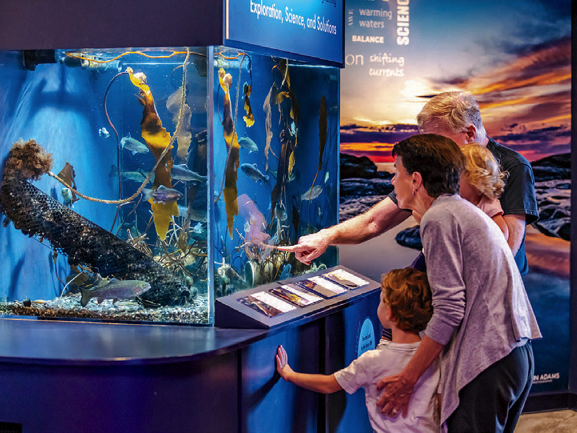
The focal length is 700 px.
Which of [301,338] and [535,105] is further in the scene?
[535,105]

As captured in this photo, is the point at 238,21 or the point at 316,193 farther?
the point at 316,193

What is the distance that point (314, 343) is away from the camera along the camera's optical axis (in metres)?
3.08

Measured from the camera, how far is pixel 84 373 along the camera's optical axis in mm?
2314

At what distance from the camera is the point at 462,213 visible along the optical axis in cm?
230

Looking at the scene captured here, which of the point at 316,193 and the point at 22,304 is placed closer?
the point at 22,304

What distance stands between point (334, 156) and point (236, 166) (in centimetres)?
103

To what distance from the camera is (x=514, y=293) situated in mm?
2287

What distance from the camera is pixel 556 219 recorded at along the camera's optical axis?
5.08m

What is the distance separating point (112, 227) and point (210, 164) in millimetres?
486

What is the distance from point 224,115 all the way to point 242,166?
0.84ft

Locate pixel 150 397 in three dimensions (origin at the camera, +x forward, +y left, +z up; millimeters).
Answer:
(2327, 456, -600)

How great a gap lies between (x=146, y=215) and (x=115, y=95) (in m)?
0.49

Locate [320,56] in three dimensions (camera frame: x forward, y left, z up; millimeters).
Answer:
(3359, -151, 762)

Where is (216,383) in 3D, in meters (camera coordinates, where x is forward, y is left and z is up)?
(2.41, 0.25, -0.57)

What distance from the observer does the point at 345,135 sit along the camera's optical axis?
4832 millimetres

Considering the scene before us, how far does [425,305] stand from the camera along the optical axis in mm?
2446

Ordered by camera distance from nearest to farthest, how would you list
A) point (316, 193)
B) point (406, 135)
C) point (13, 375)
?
point (13, 375) → point (316, 193) → point (406, 135)

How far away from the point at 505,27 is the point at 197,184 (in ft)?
10.5

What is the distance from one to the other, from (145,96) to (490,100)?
300cm

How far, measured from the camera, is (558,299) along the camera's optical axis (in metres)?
5.09

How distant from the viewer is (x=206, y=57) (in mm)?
2641

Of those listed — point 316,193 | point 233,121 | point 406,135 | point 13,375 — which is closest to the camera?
point 13,375
